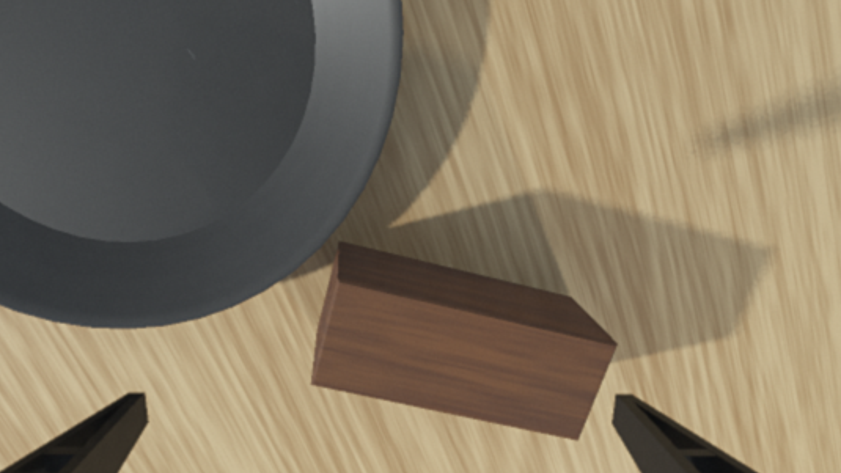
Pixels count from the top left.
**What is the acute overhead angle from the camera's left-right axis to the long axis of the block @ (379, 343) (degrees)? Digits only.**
16

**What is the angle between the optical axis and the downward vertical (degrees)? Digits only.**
15

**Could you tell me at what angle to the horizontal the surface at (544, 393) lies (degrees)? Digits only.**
0

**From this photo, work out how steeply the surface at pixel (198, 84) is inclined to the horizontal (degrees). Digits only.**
0

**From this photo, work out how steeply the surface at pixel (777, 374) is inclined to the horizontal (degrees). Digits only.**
0

